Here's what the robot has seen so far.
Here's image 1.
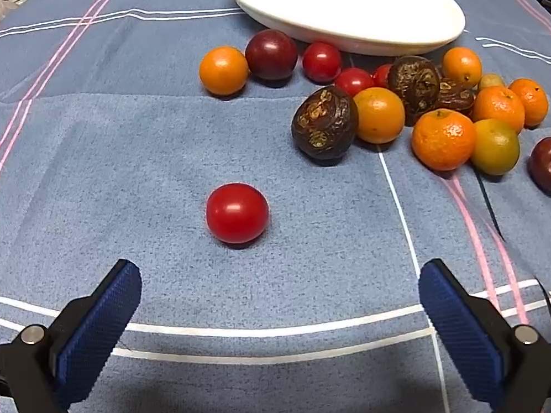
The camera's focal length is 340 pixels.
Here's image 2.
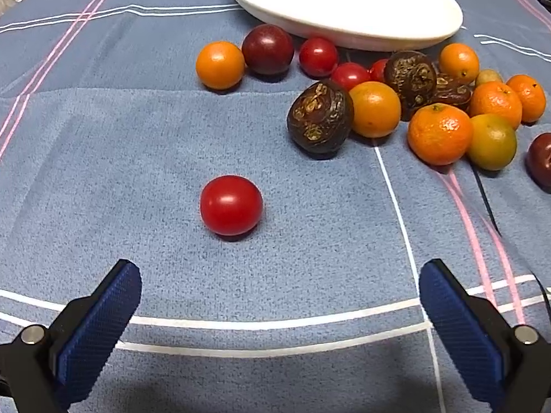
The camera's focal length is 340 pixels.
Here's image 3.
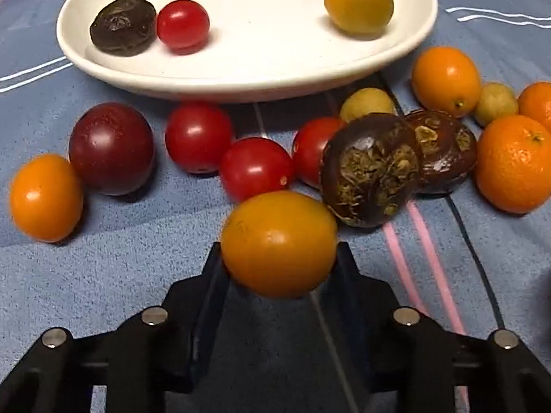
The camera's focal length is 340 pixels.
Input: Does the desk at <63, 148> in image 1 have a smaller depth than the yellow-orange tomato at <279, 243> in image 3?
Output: No
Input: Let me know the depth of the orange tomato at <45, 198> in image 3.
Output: 4.5 inches
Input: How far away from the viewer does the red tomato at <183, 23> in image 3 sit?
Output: 6.6 inches
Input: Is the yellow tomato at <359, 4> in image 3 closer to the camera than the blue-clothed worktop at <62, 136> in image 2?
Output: Yes
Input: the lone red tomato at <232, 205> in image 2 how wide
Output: 1.2 inches
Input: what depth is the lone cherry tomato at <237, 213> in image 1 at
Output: 6.2 inches
